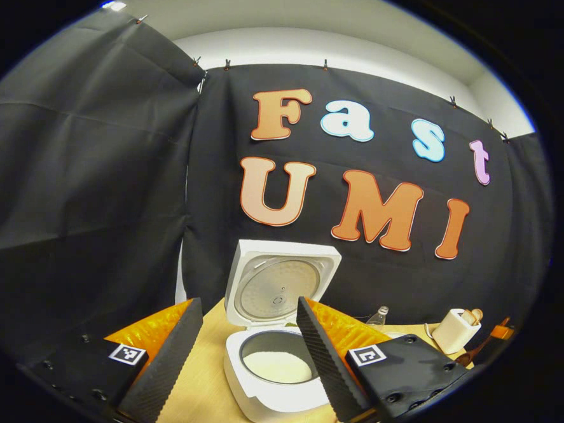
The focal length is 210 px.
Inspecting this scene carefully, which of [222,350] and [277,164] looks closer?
[222,350]

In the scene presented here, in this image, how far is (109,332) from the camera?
43.7 centimetres

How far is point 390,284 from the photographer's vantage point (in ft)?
2.513

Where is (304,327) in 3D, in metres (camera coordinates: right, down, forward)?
(0.019, 0.091, 0.122)

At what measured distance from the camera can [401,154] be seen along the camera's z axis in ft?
2.519

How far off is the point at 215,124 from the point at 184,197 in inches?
18.68

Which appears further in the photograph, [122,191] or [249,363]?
[122,191]

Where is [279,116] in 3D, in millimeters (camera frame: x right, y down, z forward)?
(5, -518, 881)

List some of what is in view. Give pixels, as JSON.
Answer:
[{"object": "wooden spoon", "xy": [468, 355]}, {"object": "white rice cooker", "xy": [275, 395]}, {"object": "toaster", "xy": [453, 330]}]

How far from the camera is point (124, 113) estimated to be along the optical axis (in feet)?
1.625

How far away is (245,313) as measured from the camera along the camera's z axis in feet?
1.366

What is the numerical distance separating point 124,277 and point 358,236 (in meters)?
0.971

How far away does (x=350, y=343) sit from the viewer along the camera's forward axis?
8.1 cm

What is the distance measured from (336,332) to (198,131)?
1150mm

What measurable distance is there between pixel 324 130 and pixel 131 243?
98.4cm

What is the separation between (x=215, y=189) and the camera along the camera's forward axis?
977 mm

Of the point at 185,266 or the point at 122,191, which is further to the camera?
the point at 185,266

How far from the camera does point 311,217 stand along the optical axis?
0.853 m
